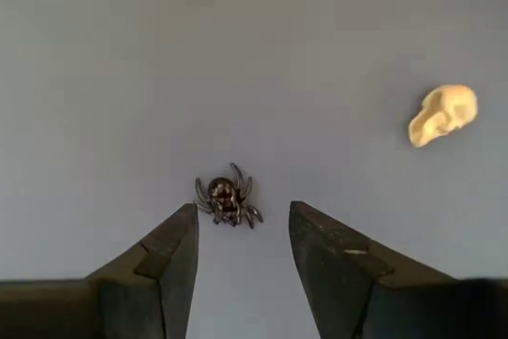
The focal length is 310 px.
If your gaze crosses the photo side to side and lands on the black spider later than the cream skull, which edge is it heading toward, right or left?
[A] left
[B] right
[A] left

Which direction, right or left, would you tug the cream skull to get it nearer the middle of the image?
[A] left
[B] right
[A] left

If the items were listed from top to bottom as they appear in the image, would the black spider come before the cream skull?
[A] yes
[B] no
[B] no

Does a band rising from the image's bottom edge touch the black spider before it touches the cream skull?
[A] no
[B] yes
[B] yes

